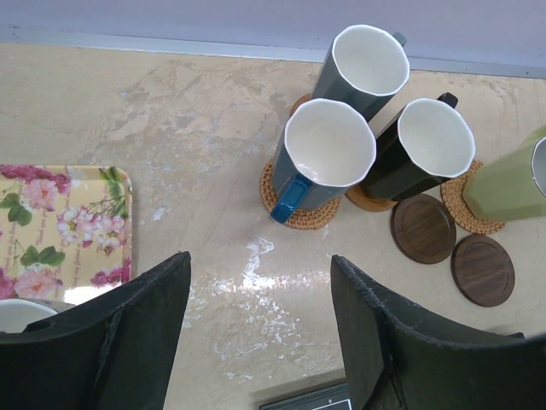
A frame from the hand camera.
quick one: does the woven coaster at (452, 190) move right or left to get to the light blue cup?
left
Quick one: is the woven coaster at (452, 190) closer to the lens than the light blue cup, or farther?
farther
